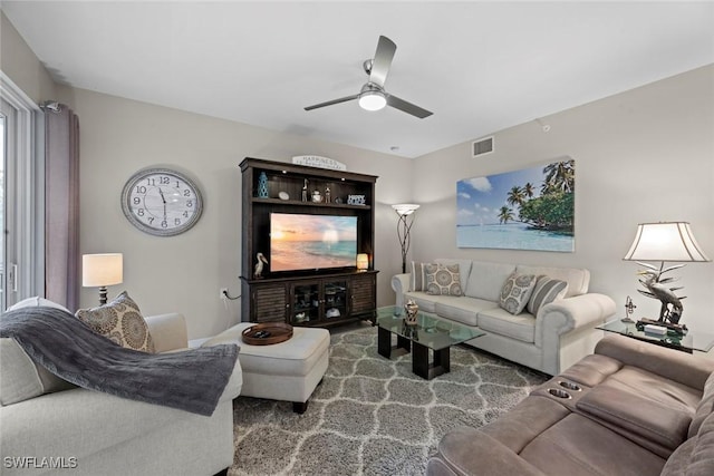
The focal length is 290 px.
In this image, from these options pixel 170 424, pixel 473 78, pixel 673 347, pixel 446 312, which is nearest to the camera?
pixel 170 424

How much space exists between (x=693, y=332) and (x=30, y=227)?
16.6ft

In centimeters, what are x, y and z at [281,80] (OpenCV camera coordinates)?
(-66, -137, 251)

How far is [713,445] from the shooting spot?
64 centimetres

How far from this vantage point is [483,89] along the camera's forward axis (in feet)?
8.67

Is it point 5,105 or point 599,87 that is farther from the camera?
point 599,87

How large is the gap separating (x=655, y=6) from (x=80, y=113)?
441 centimetres

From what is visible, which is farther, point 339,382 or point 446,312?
point 446,312

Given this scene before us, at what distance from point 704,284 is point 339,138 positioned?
3.87m

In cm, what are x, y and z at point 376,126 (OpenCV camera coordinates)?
(24, -137, 353)

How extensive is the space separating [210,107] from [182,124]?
1.20ft

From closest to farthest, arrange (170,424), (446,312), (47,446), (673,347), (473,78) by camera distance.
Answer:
1. (47,446)
2. (170,424)
3. (673,347)
4. (473,78)
5. (446,312)

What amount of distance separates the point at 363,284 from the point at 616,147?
3.01 meters

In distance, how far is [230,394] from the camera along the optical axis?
54.1 inches

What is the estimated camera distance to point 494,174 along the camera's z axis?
3684mm

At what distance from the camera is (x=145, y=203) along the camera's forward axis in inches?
115

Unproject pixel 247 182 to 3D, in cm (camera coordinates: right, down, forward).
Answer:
(-124, -63, 323)

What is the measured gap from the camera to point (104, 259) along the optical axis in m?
2.26

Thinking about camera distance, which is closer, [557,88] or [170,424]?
[170,424]

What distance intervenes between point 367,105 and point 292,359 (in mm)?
1830

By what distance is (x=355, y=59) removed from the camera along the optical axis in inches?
85.6

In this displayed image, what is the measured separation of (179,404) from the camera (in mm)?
1196

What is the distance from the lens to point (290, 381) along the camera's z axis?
1.89 m
